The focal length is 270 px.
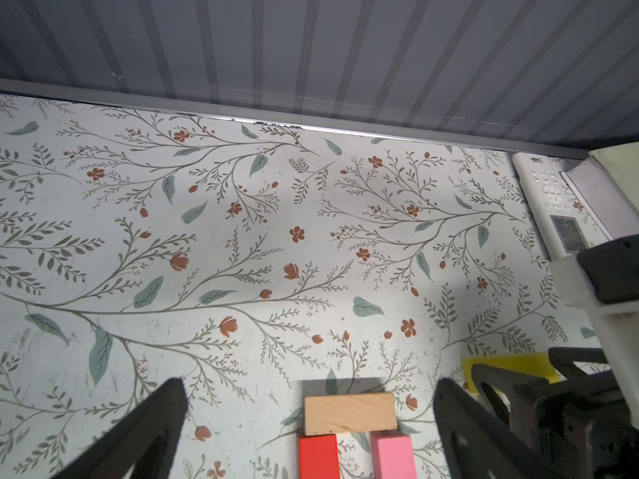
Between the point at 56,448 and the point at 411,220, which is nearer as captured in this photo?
the point at 56,448

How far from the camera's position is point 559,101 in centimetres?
40.5

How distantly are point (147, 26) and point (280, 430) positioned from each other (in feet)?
1.298

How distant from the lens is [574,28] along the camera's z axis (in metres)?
0.319

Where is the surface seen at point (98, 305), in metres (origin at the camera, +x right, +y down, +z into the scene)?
(-0.187, 0.052, 0.220)

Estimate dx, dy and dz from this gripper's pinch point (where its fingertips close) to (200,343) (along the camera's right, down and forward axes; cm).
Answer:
(-9.8, 3.3, 13.0)

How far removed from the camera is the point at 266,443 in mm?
208

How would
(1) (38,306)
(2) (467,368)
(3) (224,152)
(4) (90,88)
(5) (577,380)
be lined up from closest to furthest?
(5) (577,380) < (1) (38,306) < (2) (467,368) < (3) (224,152) < (4) (90,88)

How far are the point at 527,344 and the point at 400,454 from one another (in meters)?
0.182

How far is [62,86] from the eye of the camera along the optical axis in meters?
0.317

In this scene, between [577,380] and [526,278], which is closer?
[577,380]

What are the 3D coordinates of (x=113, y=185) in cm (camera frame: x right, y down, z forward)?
(-21.1, -5.2, 26.5)

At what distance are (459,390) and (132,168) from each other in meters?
0.329

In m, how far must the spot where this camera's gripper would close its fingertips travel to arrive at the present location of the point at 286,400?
0.149

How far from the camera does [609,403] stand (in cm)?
15.9

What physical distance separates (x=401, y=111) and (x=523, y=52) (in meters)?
0.147

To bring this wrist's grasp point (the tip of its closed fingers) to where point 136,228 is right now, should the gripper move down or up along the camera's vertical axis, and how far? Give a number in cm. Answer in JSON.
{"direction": "up", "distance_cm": 6.0}

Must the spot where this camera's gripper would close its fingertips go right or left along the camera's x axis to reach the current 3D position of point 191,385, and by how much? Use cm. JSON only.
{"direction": "left", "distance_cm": 9.9}

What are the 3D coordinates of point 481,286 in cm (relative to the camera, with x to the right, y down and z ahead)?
(18.0, 4.9, 30.9)

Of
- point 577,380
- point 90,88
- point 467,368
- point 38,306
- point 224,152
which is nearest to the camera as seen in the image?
point 577,380

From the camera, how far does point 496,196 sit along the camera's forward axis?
0.372 metres

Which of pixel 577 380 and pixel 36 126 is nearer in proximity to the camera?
pixel 577 380

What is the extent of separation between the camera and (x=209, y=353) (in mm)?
224

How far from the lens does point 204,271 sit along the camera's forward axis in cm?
25.0

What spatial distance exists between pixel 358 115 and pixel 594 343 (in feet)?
1.258

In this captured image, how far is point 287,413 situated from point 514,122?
50.0 cm

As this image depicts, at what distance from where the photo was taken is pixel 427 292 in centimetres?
29.1
